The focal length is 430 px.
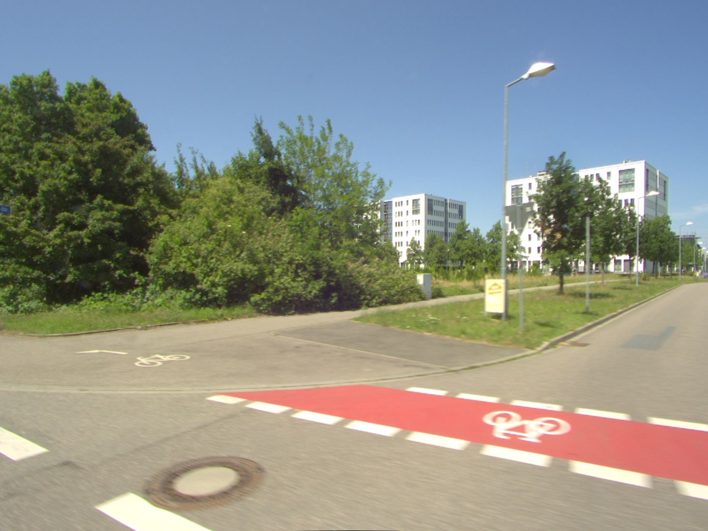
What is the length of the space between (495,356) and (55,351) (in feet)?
27.3

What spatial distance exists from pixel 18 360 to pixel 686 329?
51.0 feet

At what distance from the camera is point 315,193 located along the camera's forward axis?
66.9 feet

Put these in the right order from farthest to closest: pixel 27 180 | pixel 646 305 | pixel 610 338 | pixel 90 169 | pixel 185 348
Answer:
pixel 646 305 > pixel 90 169 > pixel 27 180 > pixel 610 338 > pixel 185 348

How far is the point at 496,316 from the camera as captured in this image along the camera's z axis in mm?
12527

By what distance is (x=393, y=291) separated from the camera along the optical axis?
17.6 m

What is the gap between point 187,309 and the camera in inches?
514

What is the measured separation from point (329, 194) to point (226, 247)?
9.81 meters

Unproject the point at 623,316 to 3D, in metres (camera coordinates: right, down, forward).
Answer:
(9.76, 1.77, 15.85)

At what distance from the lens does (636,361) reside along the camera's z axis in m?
7.92

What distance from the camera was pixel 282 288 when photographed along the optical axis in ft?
46.3

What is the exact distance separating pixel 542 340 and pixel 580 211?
12276 millimetres

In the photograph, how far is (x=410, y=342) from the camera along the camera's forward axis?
31.5ft

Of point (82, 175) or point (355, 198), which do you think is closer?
point (82, 175)

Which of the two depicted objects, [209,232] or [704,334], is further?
[209,232]

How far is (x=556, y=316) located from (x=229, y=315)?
32.1 feet

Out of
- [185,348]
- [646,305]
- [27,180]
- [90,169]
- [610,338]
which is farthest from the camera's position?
[646,305]

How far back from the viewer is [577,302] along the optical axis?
18149 millimetres

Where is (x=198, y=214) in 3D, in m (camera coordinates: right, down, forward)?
(-6.41, -2.00, 17.78)

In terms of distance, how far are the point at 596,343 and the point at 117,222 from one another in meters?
15.4

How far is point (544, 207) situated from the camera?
20.6 m

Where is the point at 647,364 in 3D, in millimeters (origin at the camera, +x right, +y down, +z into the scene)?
(5085, 1655, 7575)
